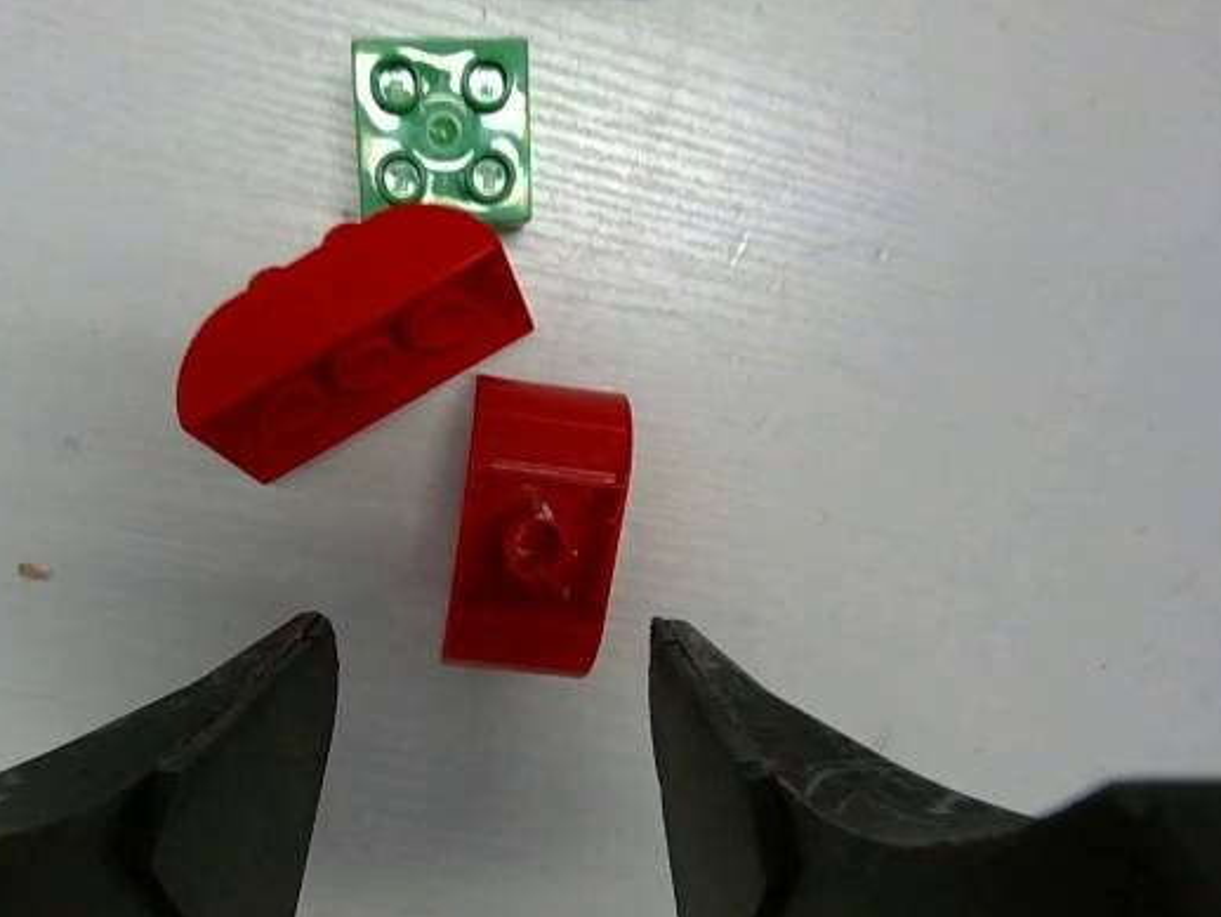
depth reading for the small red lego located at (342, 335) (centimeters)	16.1
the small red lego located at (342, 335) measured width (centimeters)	3.3
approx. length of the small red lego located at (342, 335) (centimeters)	6.3
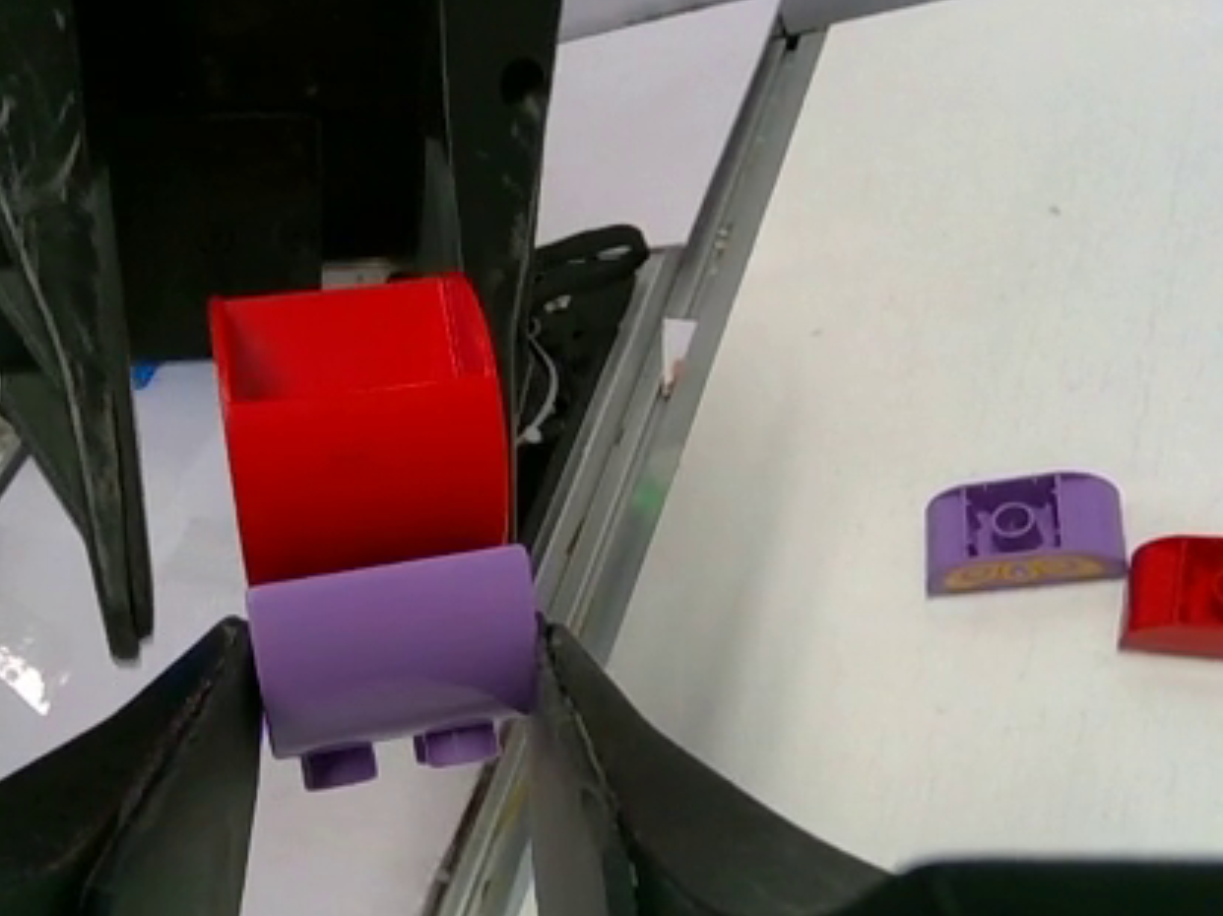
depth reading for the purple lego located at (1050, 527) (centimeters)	39.0
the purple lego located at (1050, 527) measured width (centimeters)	3.7
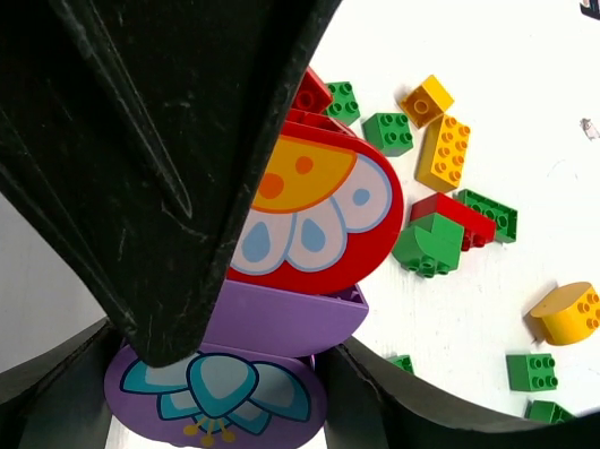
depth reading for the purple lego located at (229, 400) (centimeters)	12.0
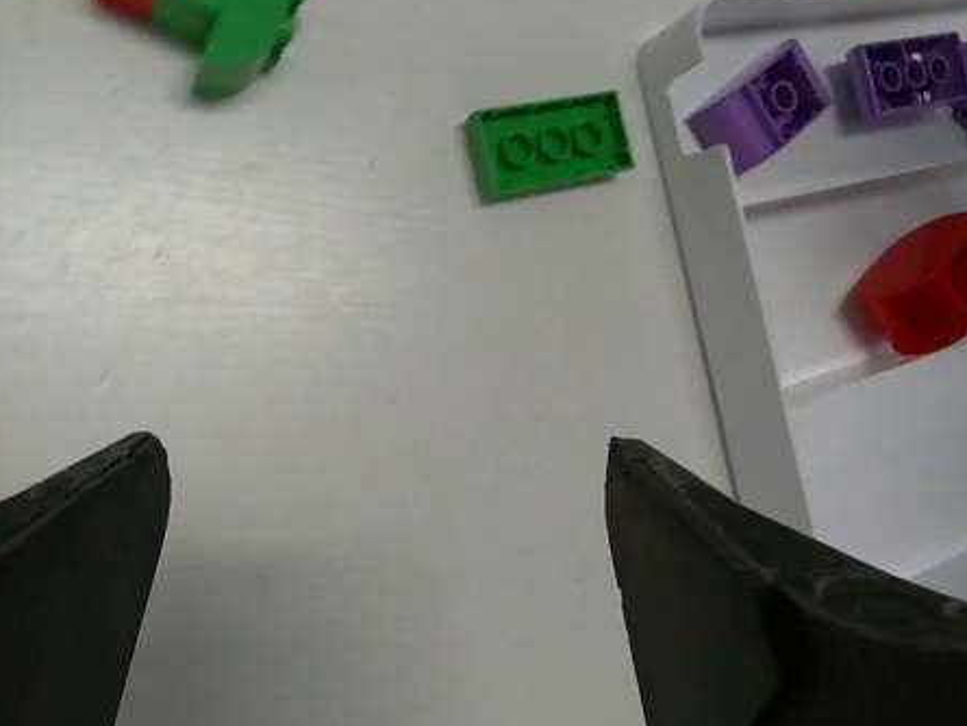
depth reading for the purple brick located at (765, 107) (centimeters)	34.3
